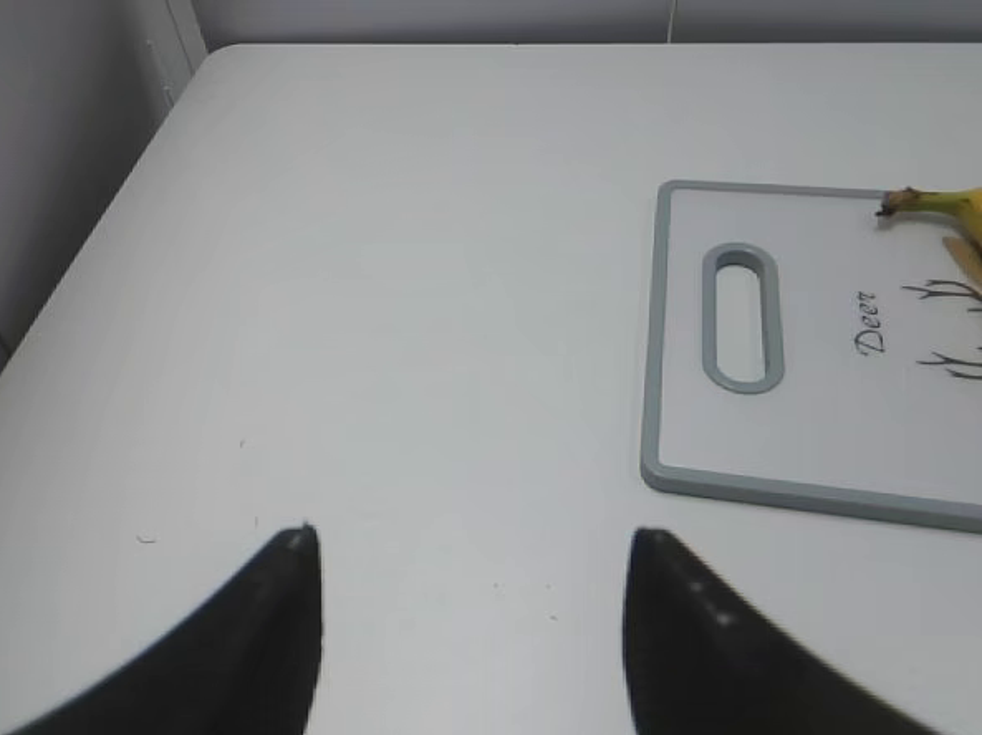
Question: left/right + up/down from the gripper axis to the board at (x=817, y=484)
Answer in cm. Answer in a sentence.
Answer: Shift 16.2 centimeters to the right and 11.0 centimeters down.

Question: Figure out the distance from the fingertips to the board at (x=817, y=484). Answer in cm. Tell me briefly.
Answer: 30.4 centimeters, roughly.

